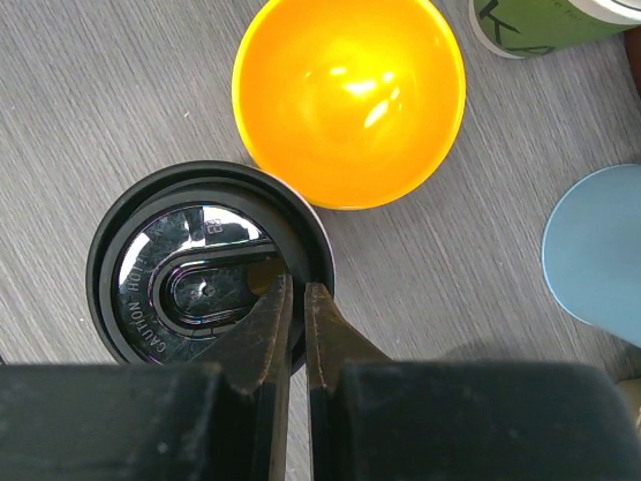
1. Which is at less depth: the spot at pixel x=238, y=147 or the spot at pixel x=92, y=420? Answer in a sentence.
Of the spot at pixel x=92, y=420 and the spot at pixel x=238, y=147, the one nearer the lens is the spot at pixel x=92, y=420.
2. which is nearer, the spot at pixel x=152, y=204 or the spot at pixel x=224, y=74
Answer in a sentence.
Of the spot at pixel x=224, y=74 and the spot at pixel x=152, y=204, the one nearer the lens is the spot at pixel x=152, y=204.
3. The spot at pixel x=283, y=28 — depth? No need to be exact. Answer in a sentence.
By my estimate, the spot at pixel x=283, y=28 is 219 millimeters from the camera.
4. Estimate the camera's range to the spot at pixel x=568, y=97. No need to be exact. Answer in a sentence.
The spot at pixel x=568, y=97 appears at a camera distance of 278 millimeters.
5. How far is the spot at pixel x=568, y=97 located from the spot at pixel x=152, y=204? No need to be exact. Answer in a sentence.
Measured point to point, the spot at pixel x=568, y=97 and the spot at pixel x=152, y=204 are 257 millimeters apart.
